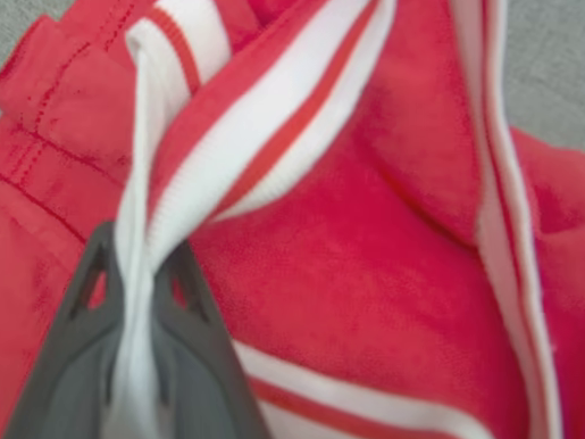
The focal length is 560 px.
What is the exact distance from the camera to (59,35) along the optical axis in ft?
0.452

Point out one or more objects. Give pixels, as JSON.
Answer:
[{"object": "red-and-white knit jersey", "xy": [383, 280]}]

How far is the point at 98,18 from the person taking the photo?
150 mm

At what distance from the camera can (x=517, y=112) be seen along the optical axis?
16.9 cm

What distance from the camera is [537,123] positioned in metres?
0.169
